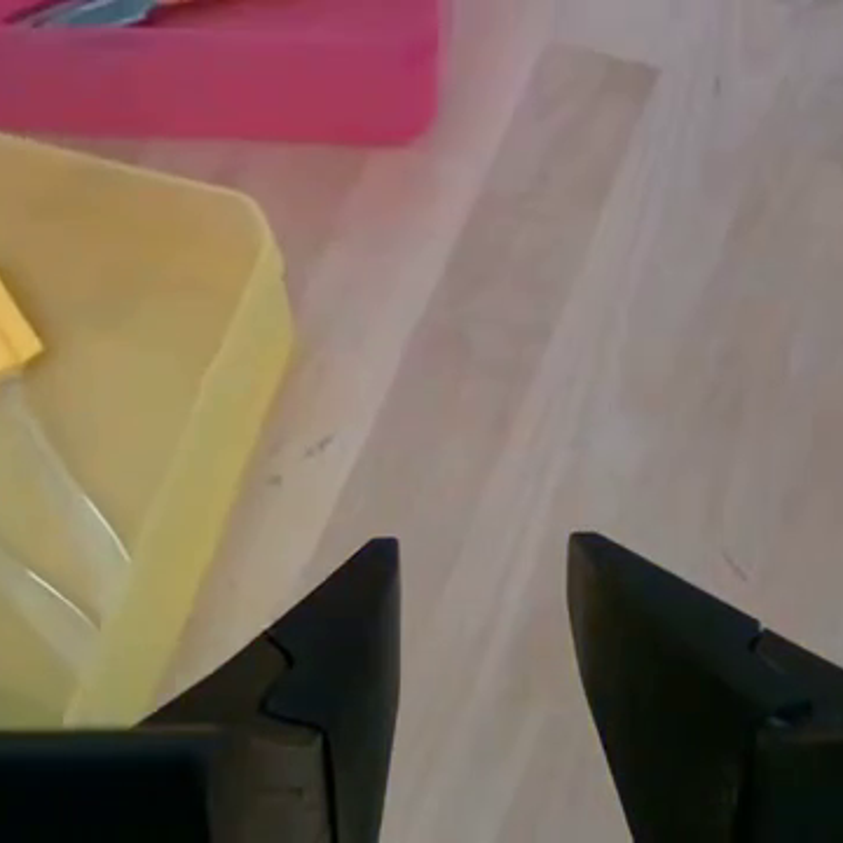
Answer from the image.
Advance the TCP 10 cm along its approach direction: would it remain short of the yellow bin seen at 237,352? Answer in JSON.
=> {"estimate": true}
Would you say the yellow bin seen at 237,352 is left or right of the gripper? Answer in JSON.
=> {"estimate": "left"}
